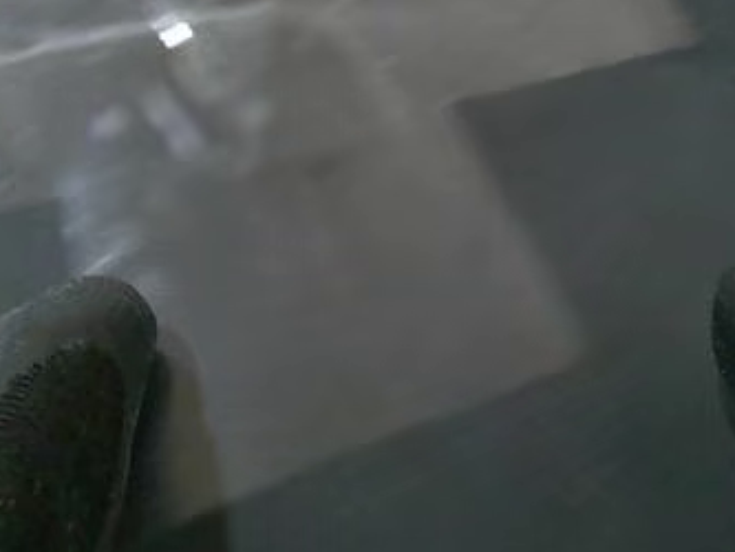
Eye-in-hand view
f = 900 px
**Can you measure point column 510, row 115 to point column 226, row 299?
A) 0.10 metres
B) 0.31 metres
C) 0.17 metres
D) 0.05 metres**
D

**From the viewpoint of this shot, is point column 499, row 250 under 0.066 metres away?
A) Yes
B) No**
B

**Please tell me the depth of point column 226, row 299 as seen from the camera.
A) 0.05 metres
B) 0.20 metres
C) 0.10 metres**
C

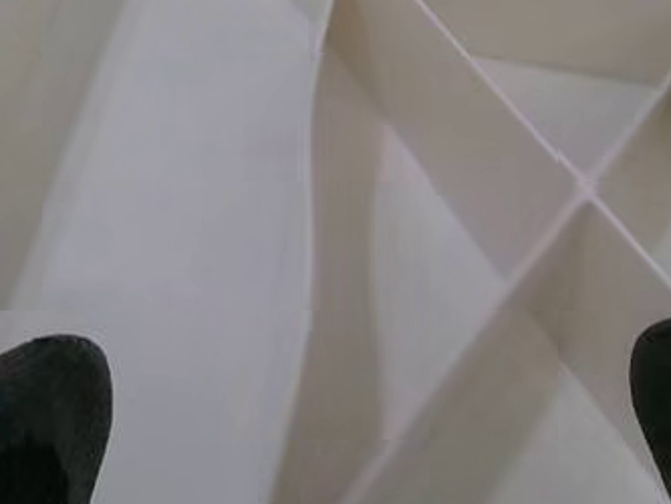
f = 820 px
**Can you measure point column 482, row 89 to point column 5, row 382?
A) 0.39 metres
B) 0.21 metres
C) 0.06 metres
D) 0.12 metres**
D

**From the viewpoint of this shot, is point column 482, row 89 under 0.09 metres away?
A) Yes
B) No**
B

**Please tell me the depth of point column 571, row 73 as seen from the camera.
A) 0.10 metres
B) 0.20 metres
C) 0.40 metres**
B

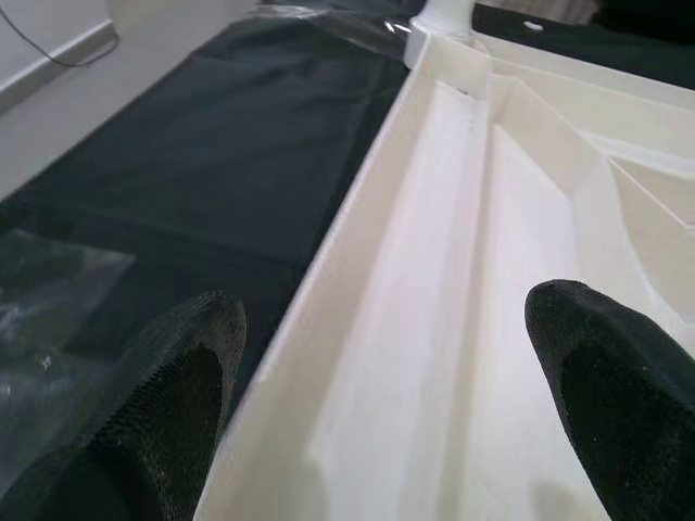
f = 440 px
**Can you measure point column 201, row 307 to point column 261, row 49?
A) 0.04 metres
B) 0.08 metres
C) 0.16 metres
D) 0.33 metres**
D

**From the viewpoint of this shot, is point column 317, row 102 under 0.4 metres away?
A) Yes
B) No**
A

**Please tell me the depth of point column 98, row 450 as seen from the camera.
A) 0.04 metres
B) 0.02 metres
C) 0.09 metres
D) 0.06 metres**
D

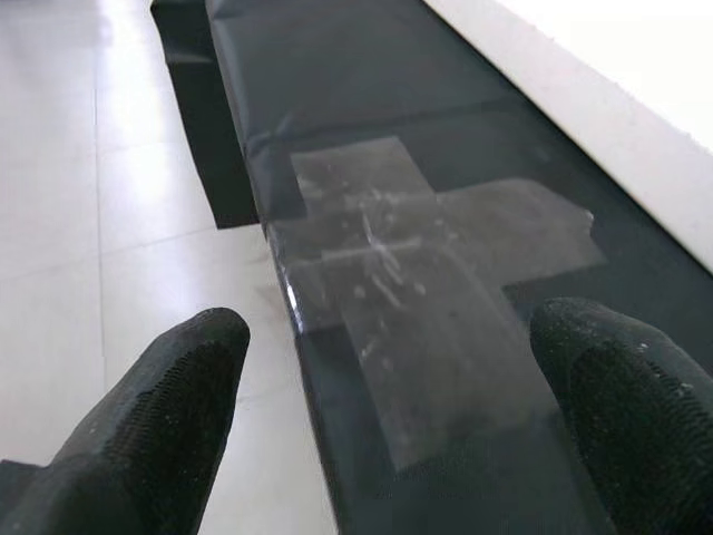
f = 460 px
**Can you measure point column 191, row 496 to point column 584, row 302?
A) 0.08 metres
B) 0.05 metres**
A

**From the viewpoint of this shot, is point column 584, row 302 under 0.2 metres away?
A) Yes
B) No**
A

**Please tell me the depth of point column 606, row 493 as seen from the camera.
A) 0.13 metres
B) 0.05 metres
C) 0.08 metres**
C

